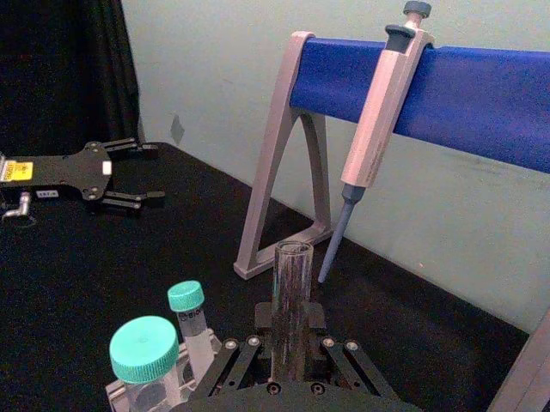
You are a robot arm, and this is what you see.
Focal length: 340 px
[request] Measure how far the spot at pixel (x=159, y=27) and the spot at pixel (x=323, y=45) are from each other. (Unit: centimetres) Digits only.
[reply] 57.2
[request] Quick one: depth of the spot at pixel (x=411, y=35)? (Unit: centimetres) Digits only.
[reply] 23.1
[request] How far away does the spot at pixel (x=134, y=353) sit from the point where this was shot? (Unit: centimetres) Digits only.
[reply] 17.2
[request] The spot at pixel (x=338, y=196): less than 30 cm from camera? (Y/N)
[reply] N
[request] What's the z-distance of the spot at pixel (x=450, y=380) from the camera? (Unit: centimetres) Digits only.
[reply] 30.2
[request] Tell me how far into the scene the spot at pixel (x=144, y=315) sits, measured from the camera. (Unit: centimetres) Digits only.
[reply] 36.1
